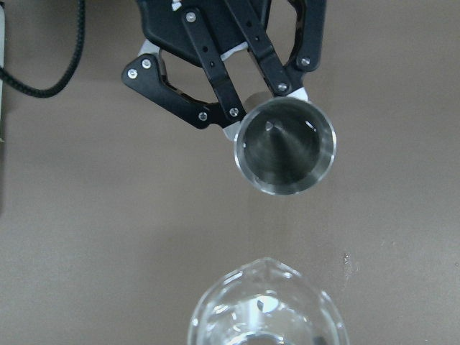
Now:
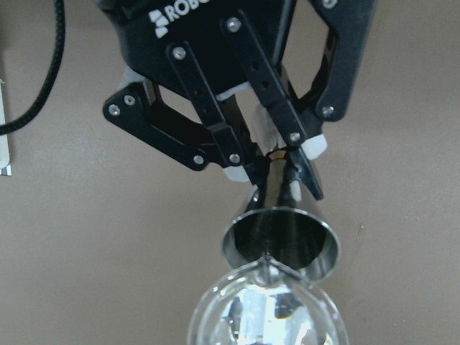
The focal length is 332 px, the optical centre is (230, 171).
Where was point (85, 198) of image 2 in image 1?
[72, 248]
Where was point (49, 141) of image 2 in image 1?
[41, 191]
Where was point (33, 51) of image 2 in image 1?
[38, 110]
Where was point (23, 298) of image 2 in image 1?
out of view
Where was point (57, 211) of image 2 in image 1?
[40, 266]
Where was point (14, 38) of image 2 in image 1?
[21, 99]
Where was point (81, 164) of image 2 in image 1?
[72, 213]
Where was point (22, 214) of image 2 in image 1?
[1, 272]
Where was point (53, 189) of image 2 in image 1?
[39, 241]
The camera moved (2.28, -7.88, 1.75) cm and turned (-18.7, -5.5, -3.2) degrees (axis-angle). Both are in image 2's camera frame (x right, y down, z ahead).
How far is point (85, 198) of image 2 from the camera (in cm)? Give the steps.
Match in image 1: (72, 248)
Lens distortion: small
Without the rotation = (72, 248) rotated by (18.7, 5.5, 3.2) degrees = (111, 130)
Shift in y = 130 - 198 = -68 px
Pixels from centre = 130 - 171 = -41 px
Depth = (focal length · move down - pixels from centre · move ahead) / shift = (332 · (-7.88) - (-41) · 1.75) / (-68) = (-2616.16 - (-71.75)) / (-68) = -2544.41 / (-68) = 37.4 cm
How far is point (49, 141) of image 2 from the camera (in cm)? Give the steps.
Match in image 1: (41, 191)
Lens distortion: small
Without the rotation = (41, 191) rotated by (18.7, 5.5, 3.2) degrees = (77, 72)
Shift in y = 72 - 141 = -69 px
Pixels from centre = 72 - 171 = -99 px
Depth = (focal length · move down - pixels from centre · move ahead) / shift = (332 · (-7.88) - (-99) · 1.75) / (-69) = (-2616.16 - (-173.25)) / (-69) = -2442.91 / (-69) = 35.4 cm
